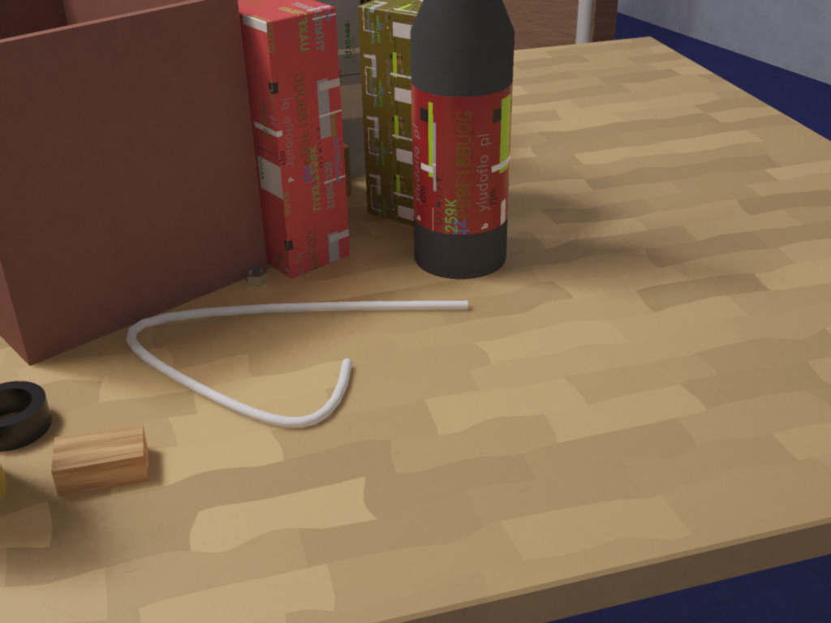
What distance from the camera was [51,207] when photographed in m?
0.64

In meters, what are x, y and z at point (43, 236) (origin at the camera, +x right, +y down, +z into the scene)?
(-0.248, -0.050, 0.644)

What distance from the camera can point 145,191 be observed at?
0.68m

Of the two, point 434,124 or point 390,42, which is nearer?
point 434,124

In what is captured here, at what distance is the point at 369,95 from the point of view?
2.653 feet

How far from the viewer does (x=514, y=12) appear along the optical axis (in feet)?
6.68

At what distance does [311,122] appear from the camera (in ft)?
2.37

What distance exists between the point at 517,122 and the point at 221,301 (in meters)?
0.46

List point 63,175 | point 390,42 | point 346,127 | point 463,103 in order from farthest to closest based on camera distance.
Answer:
point 346,127 > point 390,42 > point 463,103 > point 63,175

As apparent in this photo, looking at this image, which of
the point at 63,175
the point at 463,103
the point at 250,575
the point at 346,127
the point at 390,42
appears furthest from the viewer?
the point at 346,127

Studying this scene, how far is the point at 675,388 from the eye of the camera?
64.0 cm

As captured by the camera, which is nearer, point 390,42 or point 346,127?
point 390,42

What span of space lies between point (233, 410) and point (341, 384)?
2.83 inches

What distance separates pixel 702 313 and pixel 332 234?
0.29 meters

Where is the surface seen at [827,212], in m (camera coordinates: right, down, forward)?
(0.366, -0.088, 0.858)

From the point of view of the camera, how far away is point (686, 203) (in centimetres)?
87.9

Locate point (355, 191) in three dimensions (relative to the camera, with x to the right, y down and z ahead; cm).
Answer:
(-5.6, -11.3, 91.2)

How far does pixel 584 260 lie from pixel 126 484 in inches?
16.01

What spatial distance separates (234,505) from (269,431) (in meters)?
0.07

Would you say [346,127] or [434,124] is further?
[346,127]

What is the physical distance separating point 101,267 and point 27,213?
68 millimetres

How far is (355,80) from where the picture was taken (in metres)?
0.89

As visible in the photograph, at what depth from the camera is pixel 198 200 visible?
2.347 feet
